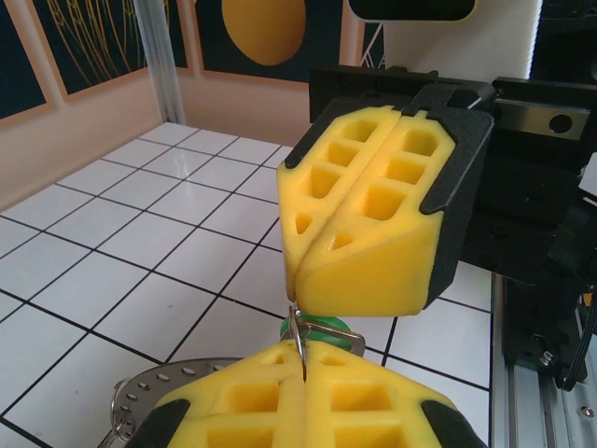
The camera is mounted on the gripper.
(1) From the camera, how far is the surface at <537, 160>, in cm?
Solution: 12.3 centimeters
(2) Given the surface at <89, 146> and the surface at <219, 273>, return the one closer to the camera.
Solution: The surface at <219, 273>
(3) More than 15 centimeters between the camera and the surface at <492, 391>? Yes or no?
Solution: Yes
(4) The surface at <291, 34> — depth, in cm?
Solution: 69.0 centimeters
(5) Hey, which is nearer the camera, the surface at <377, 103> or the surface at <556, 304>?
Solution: The surface at <377, 103>
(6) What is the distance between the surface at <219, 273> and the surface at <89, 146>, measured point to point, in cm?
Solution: 46.3 centimeters
